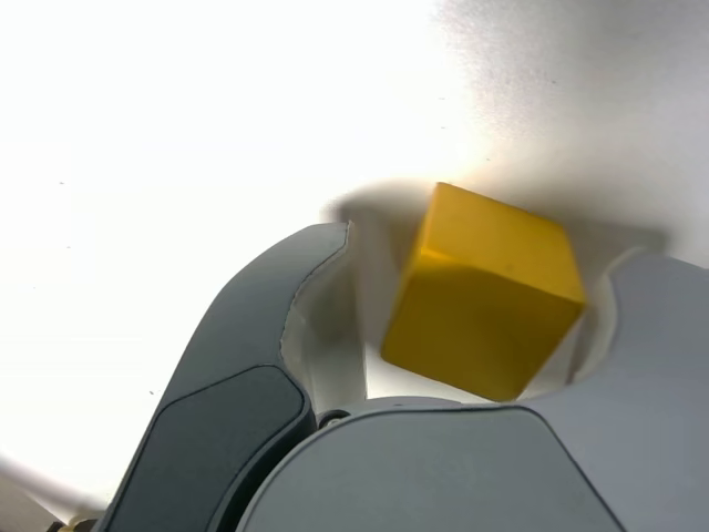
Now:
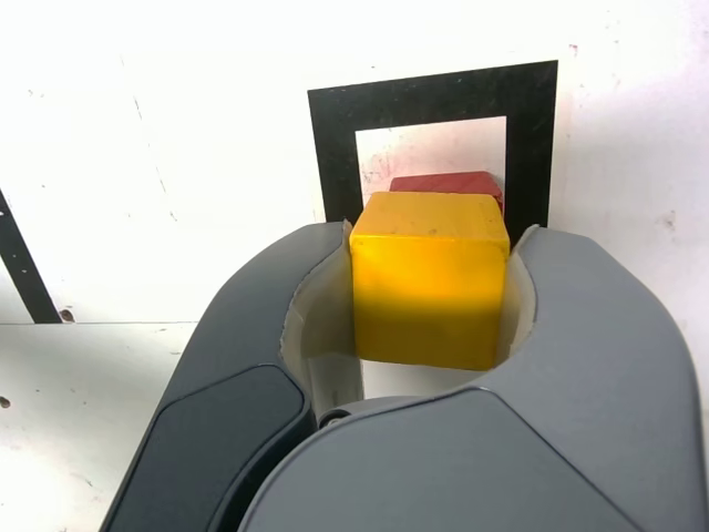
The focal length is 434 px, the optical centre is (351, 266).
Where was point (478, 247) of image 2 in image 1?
moved
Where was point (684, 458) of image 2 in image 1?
out of view
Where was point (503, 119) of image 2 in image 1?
out of view
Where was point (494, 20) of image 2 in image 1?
out of view
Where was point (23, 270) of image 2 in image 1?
out of view
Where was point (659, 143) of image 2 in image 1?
out of view
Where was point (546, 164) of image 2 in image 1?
out of view
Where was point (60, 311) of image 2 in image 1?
out of view
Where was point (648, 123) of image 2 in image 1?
out of view
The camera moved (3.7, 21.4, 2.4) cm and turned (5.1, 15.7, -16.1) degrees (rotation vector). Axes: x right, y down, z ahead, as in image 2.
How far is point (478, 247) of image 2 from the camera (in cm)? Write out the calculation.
In image 1: it moved, so can't triangulate
Estimated depth ≈ 10.2 cm
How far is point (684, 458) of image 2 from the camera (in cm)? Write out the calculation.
In image 1: out of view, so can't triangulate
Estimated depth ≈ 5.2 cm
